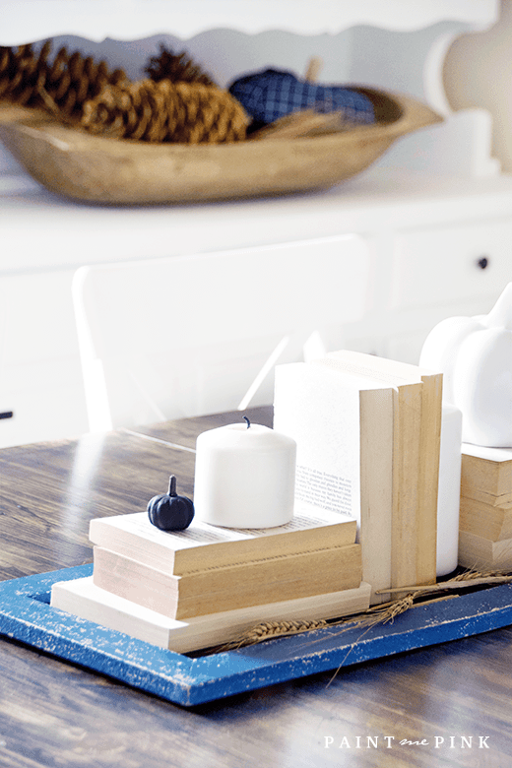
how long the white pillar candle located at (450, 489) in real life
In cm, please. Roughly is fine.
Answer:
Roughly 14 cm.
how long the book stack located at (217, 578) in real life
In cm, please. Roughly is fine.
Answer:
Roughly 23 cm.
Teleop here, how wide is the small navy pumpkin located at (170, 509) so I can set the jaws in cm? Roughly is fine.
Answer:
The small navy pumpkin located at (170, 509): about 3 cm.
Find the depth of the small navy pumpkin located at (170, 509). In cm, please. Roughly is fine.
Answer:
Somewhere near 120 cm.
